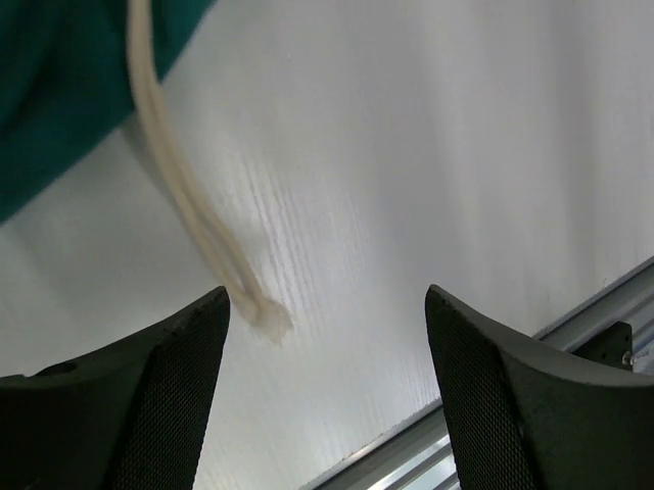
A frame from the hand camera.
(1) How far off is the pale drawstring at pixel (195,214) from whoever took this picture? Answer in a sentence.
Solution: The z-distance from the camera to the pale drawstring at pixel (195,214) is 18.6 cm.
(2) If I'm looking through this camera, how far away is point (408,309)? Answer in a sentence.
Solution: Point (408,309) lies at roughly 25.5 cm from the camera.
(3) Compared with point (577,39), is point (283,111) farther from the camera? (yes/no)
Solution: No
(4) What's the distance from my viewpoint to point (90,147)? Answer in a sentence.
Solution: Measured from the camera, point (90,147) is 15.9 cm away.
